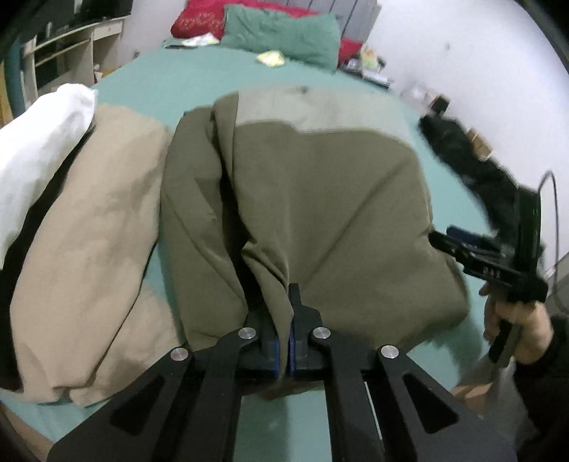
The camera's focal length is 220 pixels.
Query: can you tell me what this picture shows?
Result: an olive-green garment is spread out on a teal-covered bed, with beige, white and black fabric to the left, pillows at the back, and a hand holding a black gripper device on the right.
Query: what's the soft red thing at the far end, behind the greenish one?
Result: it looks like a red pillow or cushion.
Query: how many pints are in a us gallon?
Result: 8 pints
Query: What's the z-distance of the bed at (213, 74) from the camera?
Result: Approx. 18.1 inches.
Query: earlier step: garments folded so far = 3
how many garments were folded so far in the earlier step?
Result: 3 garments were folded so far.
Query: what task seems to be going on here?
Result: handling or folding clothes
